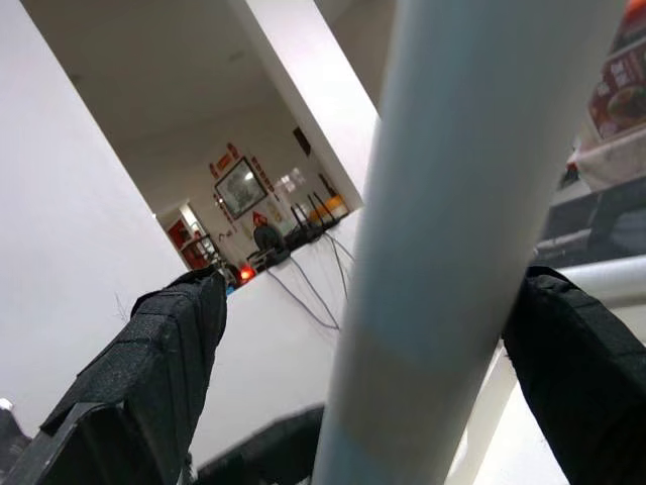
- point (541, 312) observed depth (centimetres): 7.8
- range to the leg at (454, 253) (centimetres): 7.2
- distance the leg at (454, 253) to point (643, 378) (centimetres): 3.3
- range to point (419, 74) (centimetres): 7.0
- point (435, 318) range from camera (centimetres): 7.6
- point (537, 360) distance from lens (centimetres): 8.0
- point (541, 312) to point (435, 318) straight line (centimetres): 2.1
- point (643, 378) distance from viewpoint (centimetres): 6.1
